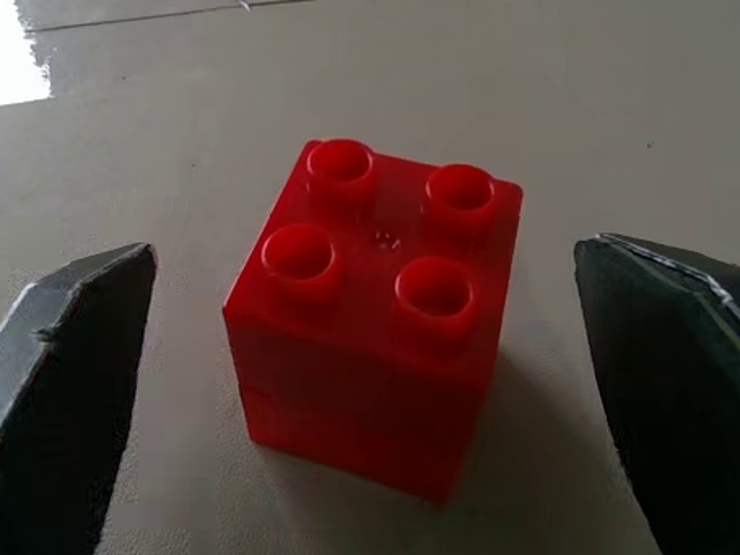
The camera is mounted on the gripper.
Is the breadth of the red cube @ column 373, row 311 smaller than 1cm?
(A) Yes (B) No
B
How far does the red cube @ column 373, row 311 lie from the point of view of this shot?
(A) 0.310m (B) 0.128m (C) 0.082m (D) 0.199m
C
